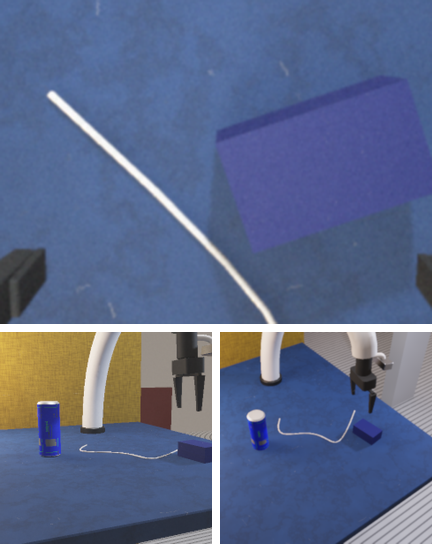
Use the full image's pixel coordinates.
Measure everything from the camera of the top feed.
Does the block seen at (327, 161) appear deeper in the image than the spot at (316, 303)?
no
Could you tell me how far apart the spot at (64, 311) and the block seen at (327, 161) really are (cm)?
15.8 centimetres
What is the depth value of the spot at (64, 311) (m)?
0.265 metres
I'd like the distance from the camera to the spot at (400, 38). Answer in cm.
22.9 centimetres
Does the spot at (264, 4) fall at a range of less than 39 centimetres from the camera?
yes
